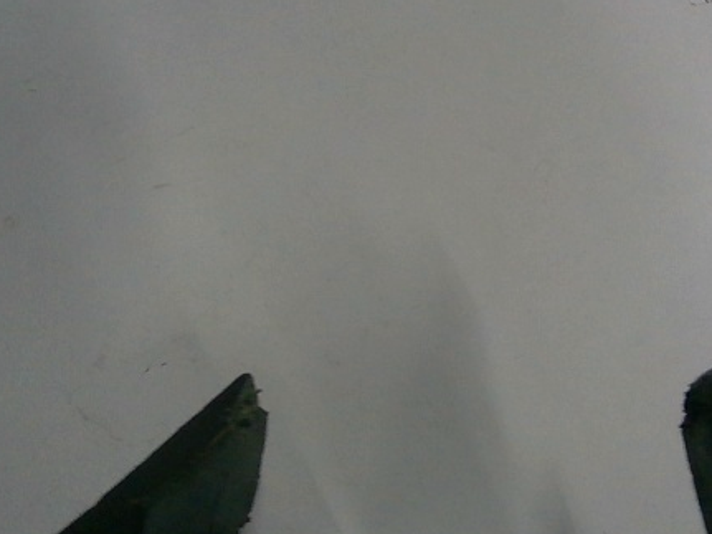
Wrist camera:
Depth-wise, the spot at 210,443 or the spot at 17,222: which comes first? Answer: spot at 210,443
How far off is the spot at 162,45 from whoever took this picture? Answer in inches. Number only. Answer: 6.1
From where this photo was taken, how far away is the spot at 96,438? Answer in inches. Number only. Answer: 4.8
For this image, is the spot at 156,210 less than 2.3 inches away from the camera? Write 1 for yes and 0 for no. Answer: 0
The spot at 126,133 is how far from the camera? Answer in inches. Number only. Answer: 5.7
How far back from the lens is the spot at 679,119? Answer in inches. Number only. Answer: 7.6
